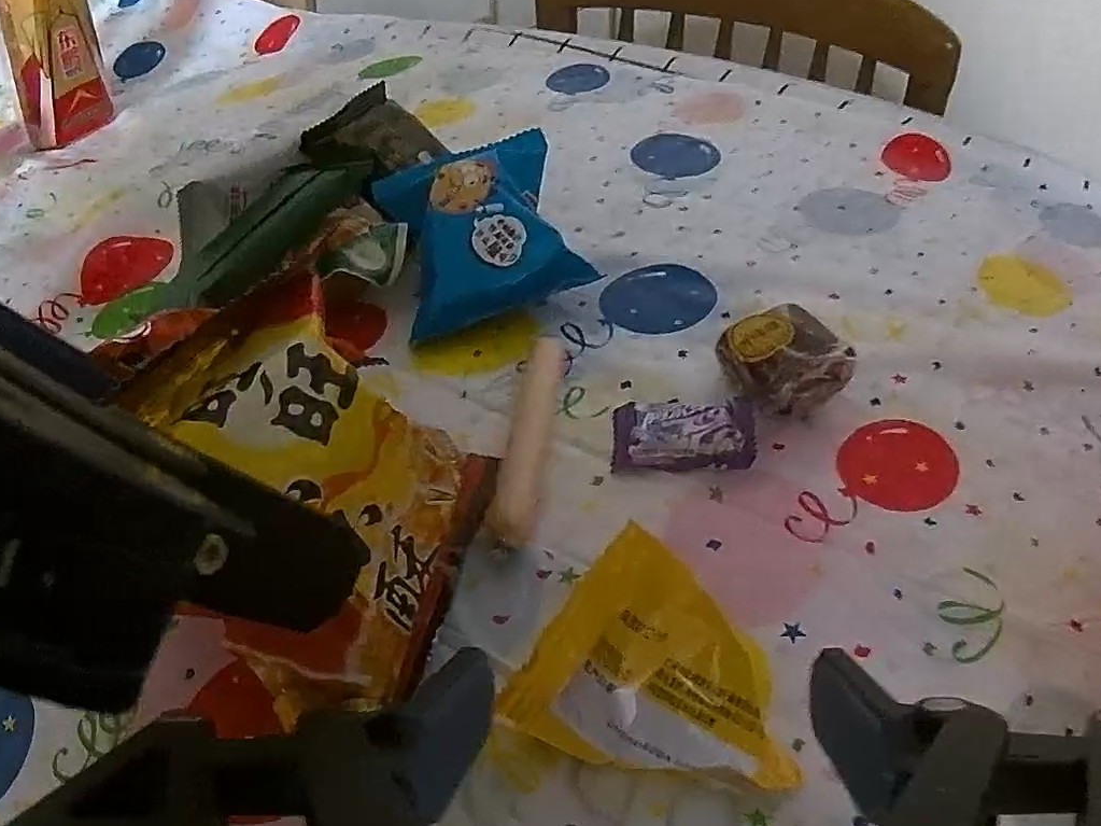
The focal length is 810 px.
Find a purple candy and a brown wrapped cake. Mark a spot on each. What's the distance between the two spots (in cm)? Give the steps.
Purple candy: pixel (682, 436), depth ≈ 22.2 cm
Brown wrapped cake: pixel (785, 359), depth ≈ 22.6 cm
Difference across the image ≈ 3.7 cm
Depth difference = 22.6 - 22.2 = 0.4 cm
Distance = √(difference across the image² + depth difference²) = √(3.7² + 0.4²) = 3.7 cm
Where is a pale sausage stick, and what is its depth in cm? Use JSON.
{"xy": [526, 445], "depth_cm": 21.3}
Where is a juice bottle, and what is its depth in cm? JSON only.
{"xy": [53, 52], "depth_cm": 37.2}
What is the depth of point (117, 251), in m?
0.294
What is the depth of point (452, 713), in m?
0.099
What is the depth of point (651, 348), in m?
0.264
